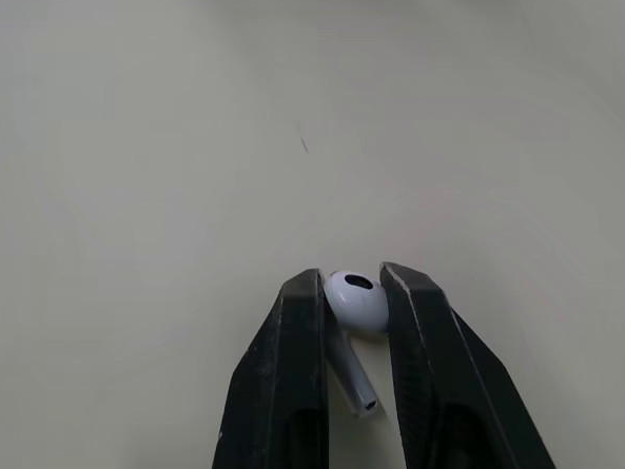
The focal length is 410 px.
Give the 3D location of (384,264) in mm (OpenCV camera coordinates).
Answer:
(17, 7, 97)

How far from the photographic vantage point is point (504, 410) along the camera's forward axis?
0.193 feet

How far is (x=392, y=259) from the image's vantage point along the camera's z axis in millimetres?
104

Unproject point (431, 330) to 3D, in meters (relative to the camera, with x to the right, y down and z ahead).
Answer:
(0.020, 0.016, 0.069)

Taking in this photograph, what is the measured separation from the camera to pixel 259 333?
0.074 meters

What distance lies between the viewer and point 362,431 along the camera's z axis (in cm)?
8.7

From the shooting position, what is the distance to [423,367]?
65 millimetres

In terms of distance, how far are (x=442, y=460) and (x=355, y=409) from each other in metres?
0.026

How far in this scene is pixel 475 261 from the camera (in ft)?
0.351

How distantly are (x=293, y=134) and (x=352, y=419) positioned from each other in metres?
0.082

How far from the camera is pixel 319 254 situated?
105mm

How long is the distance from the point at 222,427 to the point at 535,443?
0.044 metres

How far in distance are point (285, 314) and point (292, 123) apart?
0.243 ft

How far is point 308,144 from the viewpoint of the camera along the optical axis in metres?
0.126

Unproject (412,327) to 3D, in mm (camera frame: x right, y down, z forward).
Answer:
(18, 16, 72)

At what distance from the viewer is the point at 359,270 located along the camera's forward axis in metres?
0.102

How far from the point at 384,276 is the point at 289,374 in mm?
40

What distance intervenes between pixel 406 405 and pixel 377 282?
35mm
